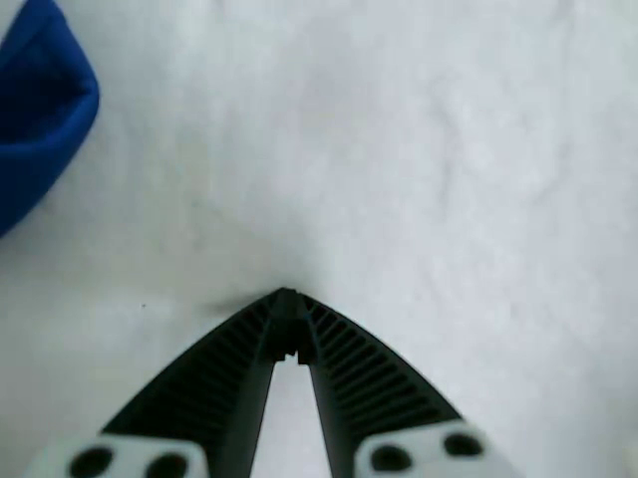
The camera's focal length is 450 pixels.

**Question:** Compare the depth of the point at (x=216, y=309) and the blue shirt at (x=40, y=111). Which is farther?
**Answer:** point at (x=216, y=309)

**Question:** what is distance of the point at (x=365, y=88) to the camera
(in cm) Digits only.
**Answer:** 10.5

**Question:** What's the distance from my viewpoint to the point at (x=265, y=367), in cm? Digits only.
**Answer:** 10.5

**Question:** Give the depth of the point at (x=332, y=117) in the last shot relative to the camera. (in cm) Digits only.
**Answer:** 10.8

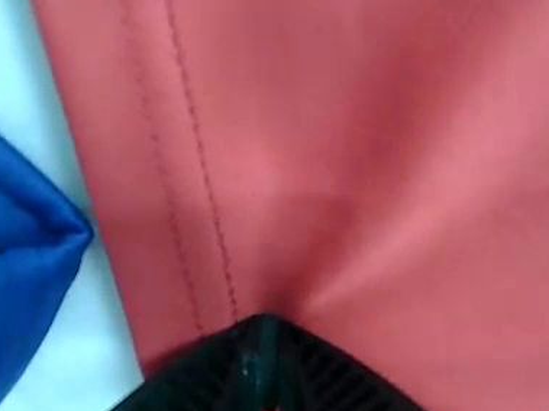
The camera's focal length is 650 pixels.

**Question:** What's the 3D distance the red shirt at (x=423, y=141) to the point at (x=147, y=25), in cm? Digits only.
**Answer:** 4.7

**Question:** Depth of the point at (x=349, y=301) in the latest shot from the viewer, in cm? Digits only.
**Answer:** 11.9

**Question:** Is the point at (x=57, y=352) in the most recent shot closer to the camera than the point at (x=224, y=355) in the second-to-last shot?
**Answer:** No.

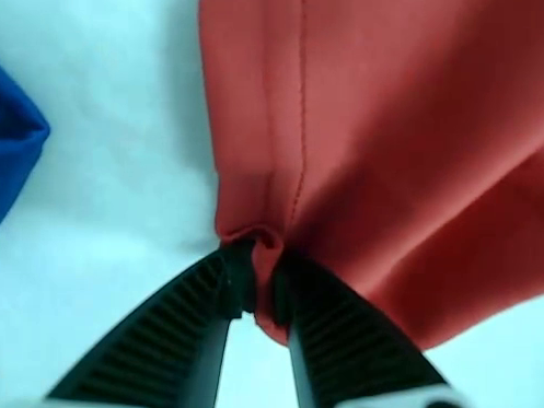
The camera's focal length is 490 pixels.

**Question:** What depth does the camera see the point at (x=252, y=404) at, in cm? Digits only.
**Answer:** 16.0

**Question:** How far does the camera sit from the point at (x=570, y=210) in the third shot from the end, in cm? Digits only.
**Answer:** 11.4

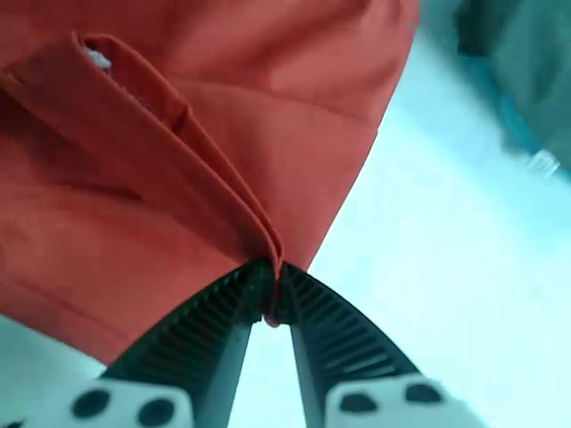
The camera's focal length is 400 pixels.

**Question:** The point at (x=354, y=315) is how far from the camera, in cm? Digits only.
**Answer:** 10.3

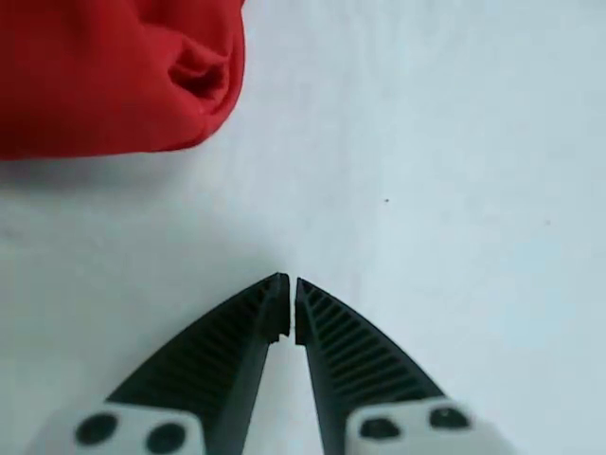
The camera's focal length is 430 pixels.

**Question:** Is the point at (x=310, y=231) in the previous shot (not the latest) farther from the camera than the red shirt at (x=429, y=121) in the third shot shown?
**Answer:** Yes.

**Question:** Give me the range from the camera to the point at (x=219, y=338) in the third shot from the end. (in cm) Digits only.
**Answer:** 10.9

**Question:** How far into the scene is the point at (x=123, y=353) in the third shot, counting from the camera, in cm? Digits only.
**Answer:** 9.1

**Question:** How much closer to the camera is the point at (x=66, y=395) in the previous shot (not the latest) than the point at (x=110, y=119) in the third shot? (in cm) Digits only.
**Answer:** 3.9

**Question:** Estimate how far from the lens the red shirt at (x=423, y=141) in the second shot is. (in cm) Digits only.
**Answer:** 10.8

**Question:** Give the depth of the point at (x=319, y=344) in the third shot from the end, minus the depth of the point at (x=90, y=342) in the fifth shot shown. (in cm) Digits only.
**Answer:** -2.6

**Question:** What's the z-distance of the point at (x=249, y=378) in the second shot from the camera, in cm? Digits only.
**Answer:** 11.3

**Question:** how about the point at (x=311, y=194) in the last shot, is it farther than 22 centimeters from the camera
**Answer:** No.

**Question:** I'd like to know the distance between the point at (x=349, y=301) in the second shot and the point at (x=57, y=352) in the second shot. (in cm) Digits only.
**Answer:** 5.5

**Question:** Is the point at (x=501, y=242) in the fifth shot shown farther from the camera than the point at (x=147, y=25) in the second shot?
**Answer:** Yes.

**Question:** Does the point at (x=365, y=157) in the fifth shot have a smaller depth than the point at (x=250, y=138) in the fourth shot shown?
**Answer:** Yes.

